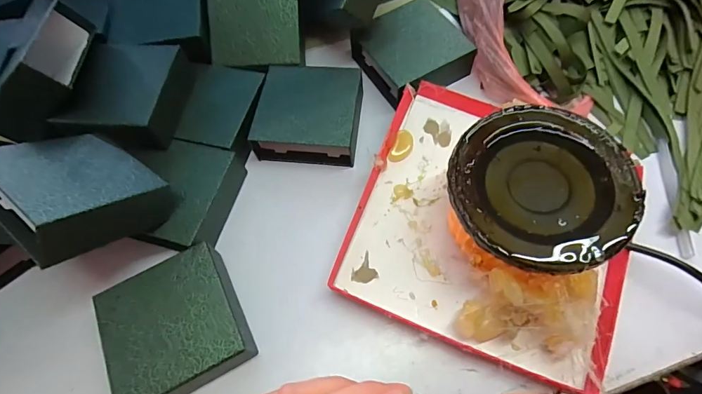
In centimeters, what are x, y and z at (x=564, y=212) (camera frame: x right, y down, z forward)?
(13.6, 1.0, 25.2)

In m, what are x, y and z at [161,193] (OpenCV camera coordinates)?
(-0.155, -0.003, 0.315)

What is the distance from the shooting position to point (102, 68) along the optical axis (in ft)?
1.113

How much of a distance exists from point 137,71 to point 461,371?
1.180 ft

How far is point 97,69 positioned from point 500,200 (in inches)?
13.69

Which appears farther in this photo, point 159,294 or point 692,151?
point 692,151

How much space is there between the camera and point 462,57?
1.241ft

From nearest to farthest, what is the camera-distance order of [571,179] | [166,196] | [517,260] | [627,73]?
[517,260]
[571,179]
[166,196]
[627,73]

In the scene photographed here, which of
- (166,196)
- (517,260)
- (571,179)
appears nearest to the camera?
(517,260)

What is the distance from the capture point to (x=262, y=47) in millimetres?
391

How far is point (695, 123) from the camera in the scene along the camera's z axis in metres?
0.354

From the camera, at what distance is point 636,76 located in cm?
37.1

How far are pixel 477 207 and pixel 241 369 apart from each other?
210 millimetres

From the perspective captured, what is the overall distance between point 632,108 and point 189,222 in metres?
0.407

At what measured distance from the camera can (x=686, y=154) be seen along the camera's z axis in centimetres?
34.1

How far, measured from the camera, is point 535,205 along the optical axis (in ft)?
0.846

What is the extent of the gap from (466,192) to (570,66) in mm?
225

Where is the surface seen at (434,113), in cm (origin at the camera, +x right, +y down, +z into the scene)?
(7.6, -7.7, 36.1)

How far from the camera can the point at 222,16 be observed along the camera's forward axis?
0.388 meters

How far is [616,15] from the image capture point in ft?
1.255

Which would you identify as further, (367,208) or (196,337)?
(367,208)

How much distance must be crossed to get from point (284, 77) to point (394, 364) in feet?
0.902

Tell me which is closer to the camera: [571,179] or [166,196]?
[571,179]
